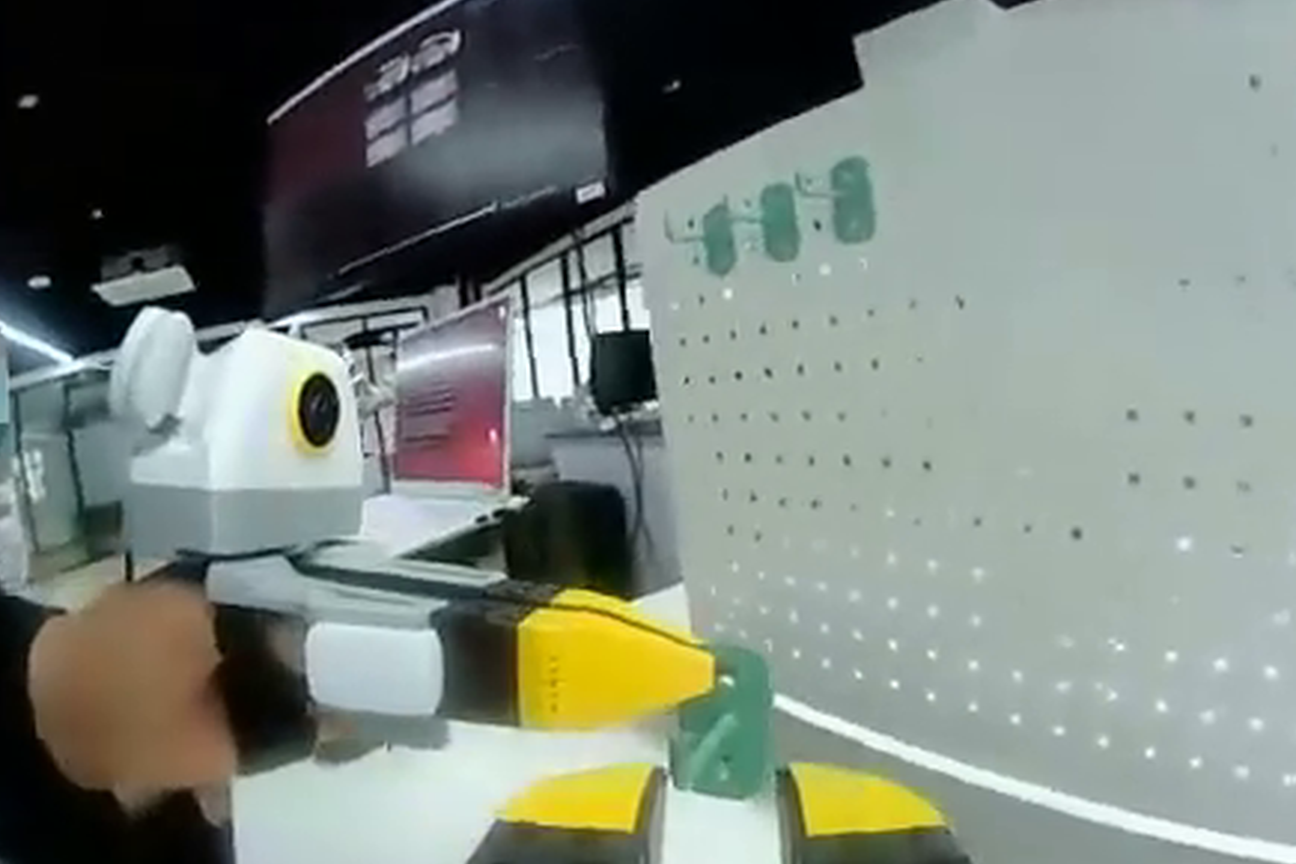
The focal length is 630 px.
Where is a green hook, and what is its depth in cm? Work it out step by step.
Location: (725, 722)
Opposite edges: (674, 722), (773, 722)
Span in the image = 773 - 674 = 99 px
Physical span: about 2.4 cm
Depth = focal length * physical span / span in the image = 630 * 2.4 / 99 = 15.3 cm
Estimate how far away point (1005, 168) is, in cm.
23.0
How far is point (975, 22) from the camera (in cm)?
212.7
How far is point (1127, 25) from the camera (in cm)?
16.4
